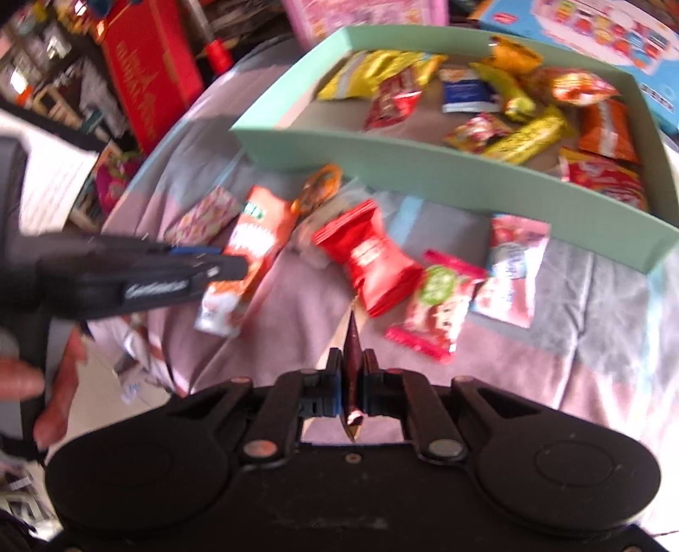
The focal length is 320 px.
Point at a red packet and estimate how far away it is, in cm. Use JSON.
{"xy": [437, 311], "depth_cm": 18.4}
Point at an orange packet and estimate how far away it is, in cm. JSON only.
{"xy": [265, 225], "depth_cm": 22.8}
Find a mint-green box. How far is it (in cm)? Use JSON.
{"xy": [585, 219], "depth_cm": 16.3}
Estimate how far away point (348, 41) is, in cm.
34.3
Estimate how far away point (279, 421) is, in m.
0.066
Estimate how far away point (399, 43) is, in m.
0.318
